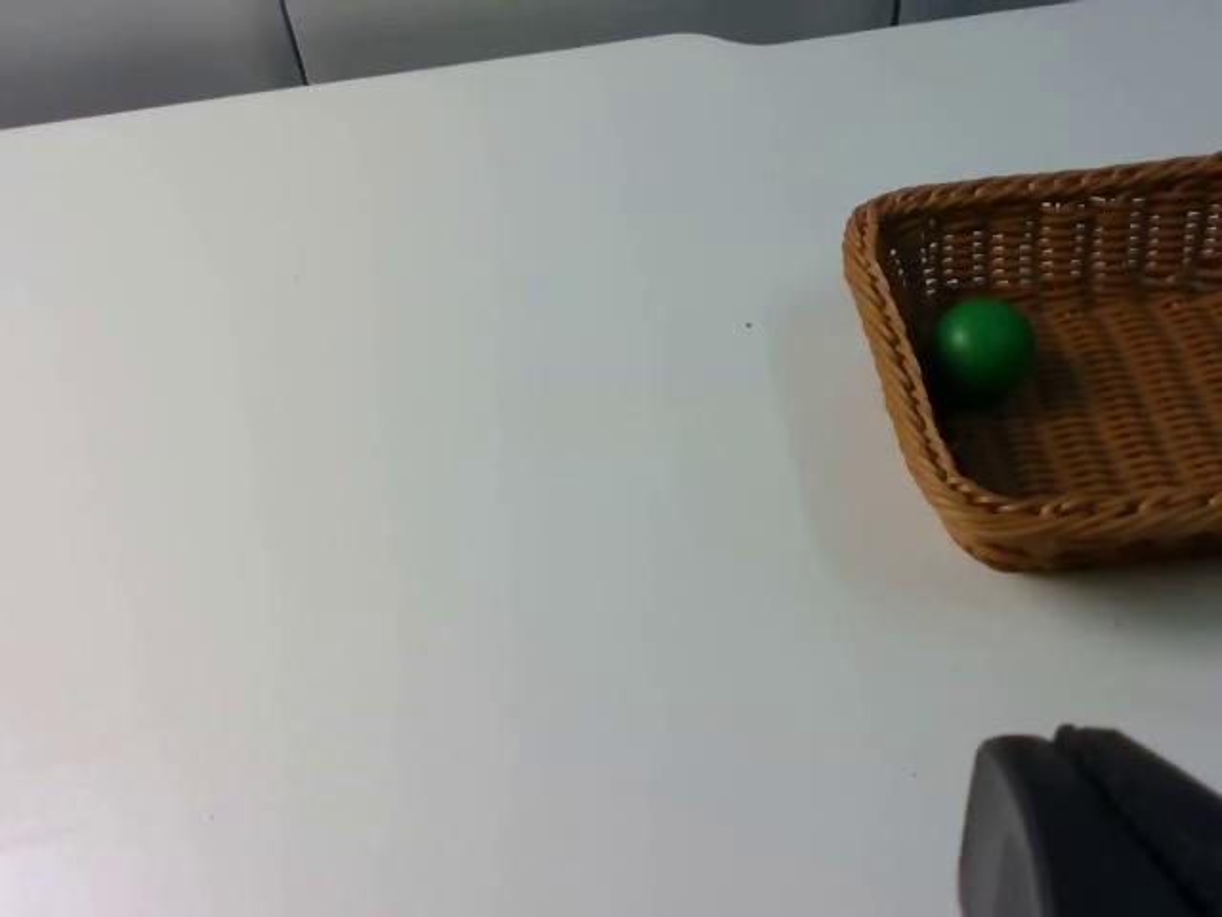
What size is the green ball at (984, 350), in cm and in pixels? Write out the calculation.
Actual size ≈ 4.6 cm
Edges: (984, 297), (984, 404)
Size in the image = 404 - 297 = 107 px
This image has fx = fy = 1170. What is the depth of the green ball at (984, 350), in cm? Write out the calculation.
Depth = focal length · actual size / size in the image = 1170 · 4.6 / 107 = 50.3 cm
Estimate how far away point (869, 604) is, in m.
0.455
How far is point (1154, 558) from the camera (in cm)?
45.4
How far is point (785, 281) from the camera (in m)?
0.587
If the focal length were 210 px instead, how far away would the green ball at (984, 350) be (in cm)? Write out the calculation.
Depth = focal length · actual size / size in the image = 210 · 4.6 / 107 = 9.0 cm
